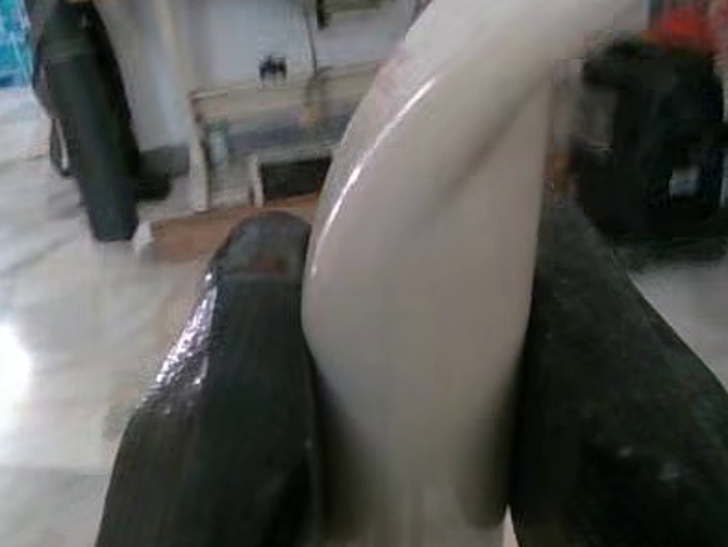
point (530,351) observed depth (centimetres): 6.6
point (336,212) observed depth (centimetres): 6.0
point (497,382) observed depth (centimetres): 6.6
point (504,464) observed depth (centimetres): 7.2
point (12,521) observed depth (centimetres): 107.3
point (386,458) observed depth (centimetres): 6.8
